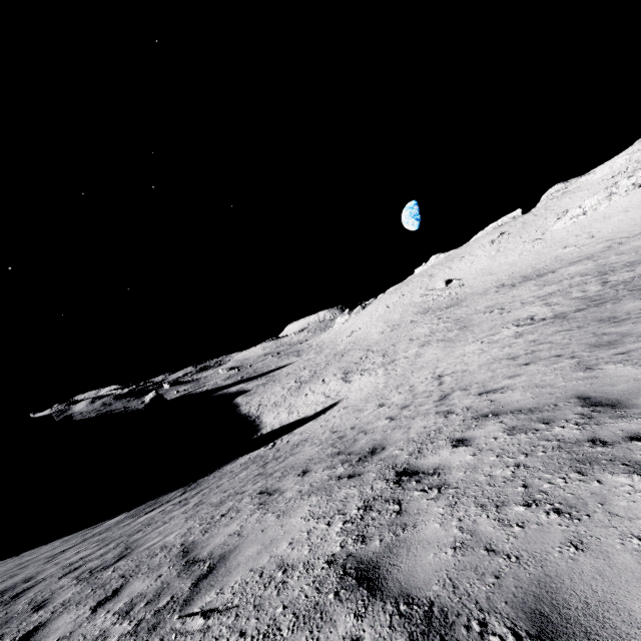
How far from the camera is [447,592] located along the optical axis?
2301mm

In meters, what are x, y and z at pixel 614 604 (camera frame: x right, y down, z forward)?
(1.65, 1.59, 1.80)

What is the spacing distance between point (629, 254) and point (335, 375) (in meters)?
28.9

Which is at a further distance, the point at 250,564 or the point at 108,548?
the point at 108,548

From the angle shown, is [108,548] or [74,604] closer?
[74,604]

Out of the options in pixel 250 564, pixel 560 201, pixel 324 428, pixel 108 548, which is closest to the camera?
pixel 250 564

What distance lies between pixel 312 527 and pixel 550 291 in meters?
26.8

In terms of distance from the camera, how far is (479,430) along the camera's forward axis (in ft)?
17.4

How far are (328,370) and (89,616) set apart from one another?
1576 inches

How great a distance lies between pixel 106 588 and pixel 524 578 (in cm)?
629

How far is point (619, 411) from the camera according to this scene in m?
4.01

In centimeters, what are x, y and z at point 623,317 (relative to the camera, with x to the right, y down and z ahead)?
(896, -7, 948)

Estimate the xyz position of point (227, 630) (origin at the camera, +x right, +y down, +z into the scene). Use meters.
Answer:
(-0.83, 2.79, 2.88)

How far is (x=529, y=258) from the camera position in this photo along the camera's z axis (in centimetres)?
4556

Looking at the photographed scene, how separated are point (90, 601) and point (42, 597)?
252 cm

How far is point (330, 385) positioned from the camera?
36.1m

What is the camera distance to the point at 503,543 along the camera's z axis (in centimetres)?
257

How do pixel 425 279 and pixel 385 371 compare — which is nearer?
pixel 385 371

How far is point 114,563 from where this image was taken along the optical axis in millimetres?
6582

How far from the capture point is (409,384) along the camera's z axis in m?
18.2

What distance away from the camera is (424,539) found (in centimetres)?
298

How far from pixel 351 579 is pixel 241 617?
111 centimetres

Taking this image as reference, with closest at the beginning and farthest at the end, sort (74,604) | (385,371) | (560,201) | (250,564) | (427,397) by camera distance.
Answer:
(250,564) → (74,604) → (427,397) → (385,371) → (560,201)
